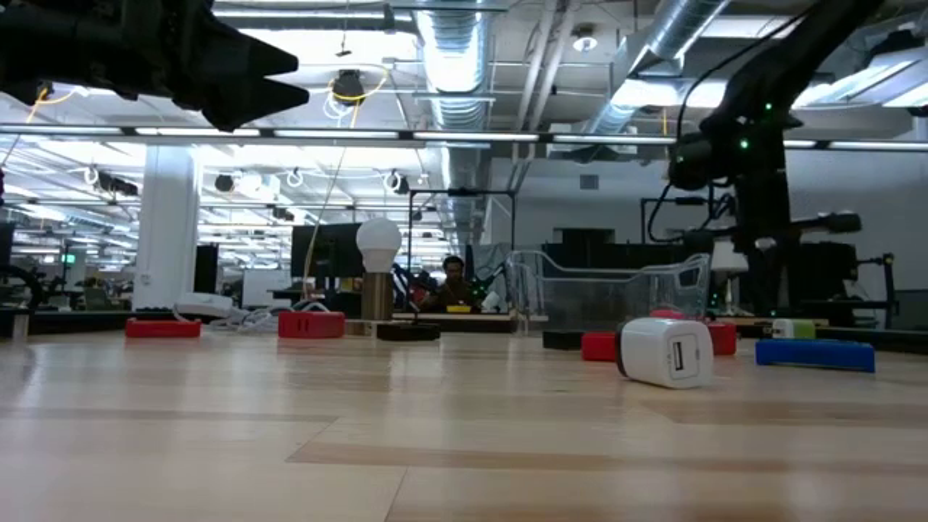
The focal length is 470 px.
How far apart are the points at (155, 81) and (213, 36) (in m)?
0.059
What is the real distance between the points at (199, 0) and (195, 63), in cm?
4.4
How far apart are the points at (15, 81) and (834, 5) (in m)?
0.752
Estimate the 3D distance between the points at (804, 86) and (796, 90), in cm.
0.9
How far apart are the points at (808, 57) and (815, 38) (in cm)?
1.9
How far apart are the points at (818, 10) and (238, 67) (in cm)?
58.6
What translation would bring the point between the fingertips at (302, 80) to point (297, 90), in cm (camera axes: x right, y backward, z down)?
-1.4, -2.9, -0.2
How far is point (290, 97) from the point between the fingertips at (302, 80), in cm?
3.4
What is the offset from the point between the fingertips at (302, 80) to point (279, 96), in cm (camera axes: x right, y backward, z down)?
-3.0, -2.7, 0.4
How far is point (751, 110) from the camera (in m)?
0.555
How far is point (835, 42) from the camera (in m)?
0.516
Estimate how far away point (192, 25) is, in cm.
32.6
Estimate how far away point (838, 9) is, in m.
0.494
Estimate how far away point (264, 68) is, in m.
0.359
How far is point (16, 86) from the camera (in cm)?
35.5
